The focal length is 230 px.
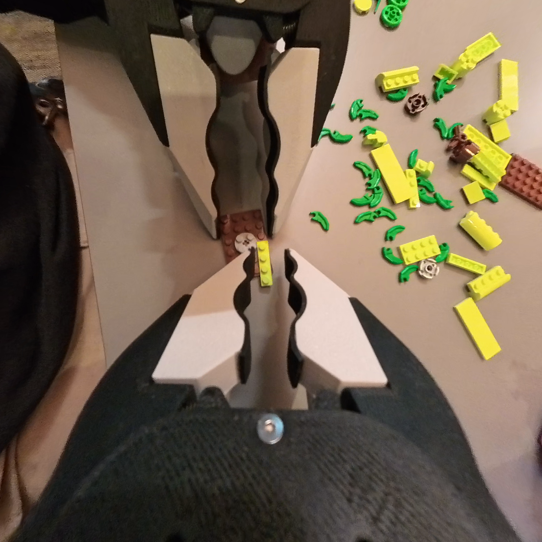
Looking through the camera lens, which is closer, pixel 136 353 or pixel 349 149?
pixel 136 353

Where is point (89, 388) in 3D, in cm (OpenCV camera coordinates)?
(-14.0, 9.0, 17.6)

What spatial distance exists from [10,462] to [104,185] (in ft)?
0.68

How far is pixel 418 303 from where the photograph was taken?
0.18 m

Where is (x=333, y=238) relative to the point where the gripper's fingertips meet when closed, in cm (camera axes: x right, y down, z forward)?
(4.9, -1.1, 2.6)

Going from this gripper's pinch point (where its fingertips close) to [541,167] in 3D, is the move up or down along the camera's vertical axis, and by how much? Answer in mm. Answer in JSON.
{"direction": "up", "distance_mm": 80}

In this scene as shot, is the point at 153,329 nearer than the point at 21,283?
Yes

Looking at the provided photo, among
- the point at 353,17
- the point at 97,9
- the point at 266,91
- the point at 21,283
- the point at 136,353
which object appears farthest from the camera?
the point at 353,17

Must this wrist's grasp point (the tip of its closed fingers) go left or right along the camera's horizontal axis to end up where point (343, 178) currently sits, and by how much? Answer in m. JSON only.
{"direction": "right", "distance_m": 0.059}

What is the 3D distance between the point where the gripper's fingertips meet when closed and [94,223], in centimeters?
12.5

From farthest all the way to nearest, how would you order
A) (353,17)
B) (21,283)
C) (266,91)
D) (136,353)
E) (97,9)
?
(353,17) > (97,9) > (21,283) > (266,91) > (136,353)

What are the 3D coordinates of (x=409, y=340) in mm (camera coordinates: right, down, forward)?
(109, 54, 179)

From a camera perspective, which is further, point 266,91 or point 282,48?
point 282,48

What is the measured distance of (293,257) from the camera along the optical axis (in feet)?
0.40

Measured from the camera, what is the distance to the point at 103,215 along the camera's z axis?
0.16 meters

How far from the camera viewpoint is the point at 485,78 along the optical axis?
8.17 inches

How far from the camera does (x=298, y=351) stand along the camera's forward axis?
7.2 cm

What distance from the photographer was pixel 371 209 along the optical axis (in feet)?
0.60

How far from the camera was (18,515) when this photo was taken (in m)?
0.17

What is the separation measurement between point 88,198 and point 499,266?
31.9 cm

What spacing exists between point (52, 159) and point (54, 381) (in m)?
0.17

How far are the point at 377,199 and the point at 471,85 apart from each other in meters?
0.15

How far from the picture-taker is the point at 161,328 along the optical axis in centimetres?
7.9

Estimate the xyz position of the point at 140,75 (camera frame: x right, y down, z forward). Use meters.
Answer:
(-0.055, -0.083, 0.097)

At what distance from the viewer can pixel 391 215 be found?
184 mm

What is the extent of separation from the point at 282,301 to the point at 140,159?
14.7cm

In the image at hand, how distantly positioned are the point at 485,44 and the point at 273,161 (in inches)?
9.83
